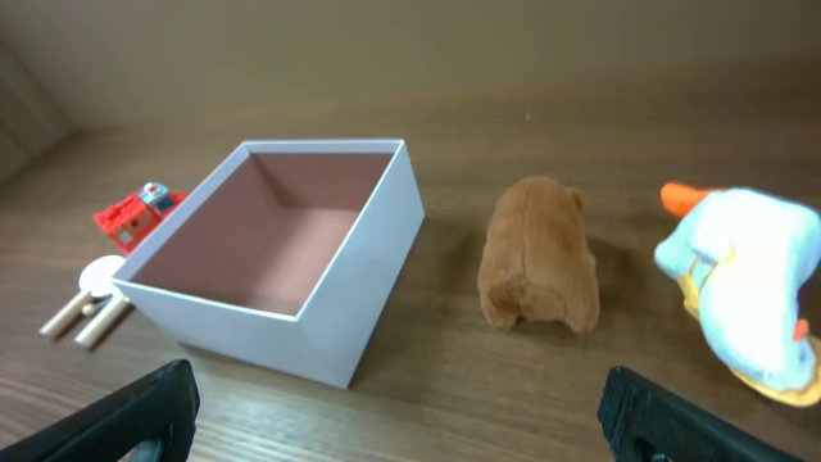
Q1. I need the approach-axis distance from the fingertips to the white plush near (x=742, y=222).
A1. 15.2 cm from the fingertips.

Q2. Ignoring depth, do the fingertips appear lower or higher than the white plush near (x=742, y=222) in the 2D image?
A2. The fingertips are lower in the 2D image.

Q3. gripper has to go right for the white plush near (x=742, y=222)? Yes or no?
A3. Yes

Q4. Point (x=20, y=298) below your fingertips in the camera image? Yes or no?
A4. No.

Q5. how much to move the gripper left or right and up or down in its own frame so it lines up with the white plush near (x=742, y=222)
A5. Go 19.6 cm right and 2.6 cm down.

